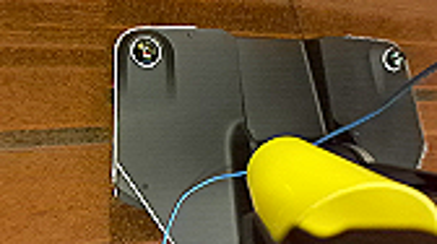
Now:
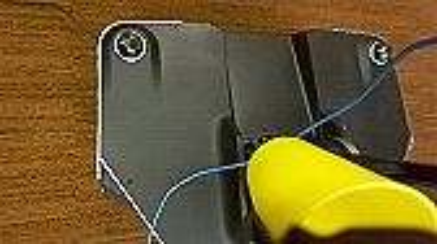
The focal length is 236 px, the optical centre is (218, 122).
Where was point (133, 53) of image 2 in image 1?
[149, 58]
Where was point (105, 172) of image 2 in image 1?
[121, 176]
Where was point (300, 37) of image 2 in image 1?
[313, 43]
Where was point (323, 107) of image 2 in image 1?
[336, 114]
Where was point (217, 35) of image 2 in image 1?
[230, 40]
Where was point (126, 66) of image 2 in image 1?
[141, 71]
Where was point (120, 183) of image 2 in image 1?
[136, 187]
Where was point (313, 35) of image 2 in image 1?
[326, 40]
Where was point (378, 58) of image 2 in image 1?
[391, 63]
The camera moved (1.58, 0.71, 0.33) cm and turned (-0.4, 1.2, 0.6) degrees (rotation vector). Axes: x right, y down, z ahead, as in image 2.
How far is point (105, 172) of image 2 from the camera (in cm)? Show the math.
Same point in image 1: (121, 176)
Lens distortion: small
Without the rotation = (121, 176) rotated by (0.4, -1.2, -0.6) degrees = (116, 176)
Shift in x = 116 - 105 = 11 px
Pixels from centre = 116 - 218 = -102 px
Depth = (focal length · move right - pixels from centre · move ahead) / shift = (236 · 1.58 - (-102) · 0.33) / 11 = (372.88 - (-33.66)) / 11 = 406.54 / 11 = 37.0 cm
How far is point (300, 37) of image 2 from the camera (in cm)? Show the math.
Same point in image 1: (313, 43)
Lens distortion: small
Without the rotation = (313, 43) rotated by (0.4, -1.2, -0.6) degrees = (307, 41)
Shift in x = 307 - 300 = 7 px, too small to triangulate
Depth by eye ≈ 53.3 cm
